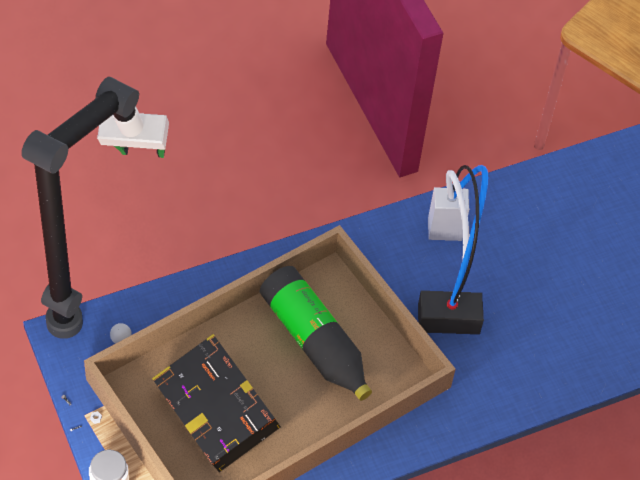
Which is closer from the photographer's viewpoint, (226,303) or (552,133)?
(226,303)

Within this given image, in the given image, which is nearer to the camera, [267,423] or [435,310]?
[267,423]

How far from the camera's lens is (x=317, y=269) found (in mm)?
3533

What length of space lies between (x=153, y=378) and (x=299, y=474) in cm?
33.7

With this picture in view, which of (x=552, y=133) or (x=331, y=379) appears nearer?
(x=331, y=379)

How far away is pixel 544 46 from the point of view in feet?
15.904

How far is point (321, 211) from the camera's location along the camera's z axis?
448.3 centimetres

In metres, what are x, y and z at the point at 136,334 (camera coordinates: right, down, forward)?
(-0.358, 0.184, 3.337)

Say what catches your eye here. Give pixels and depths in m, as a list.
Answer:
- ball [120, 332]: 3.376 m
- bottle [315, 330]: 3.352 m

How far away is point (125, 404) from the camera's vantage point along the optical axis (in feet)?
10.929

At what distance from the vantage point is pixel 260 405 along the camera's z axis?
10.622ft

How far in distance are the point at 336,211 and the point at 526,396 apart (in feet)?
3.971

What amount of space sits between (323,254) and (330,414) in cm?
36.4

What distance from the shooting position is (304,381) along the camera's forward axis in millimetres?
3384

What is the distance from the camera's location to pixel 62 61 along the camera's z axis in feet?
15.456

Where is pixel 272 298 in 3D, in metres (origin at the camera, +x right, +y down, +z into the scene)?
(-0.095, 0.117, 3.412)

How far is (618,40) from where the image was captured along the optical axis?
167.95 inches

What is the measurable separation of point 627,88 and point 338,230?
1571mm
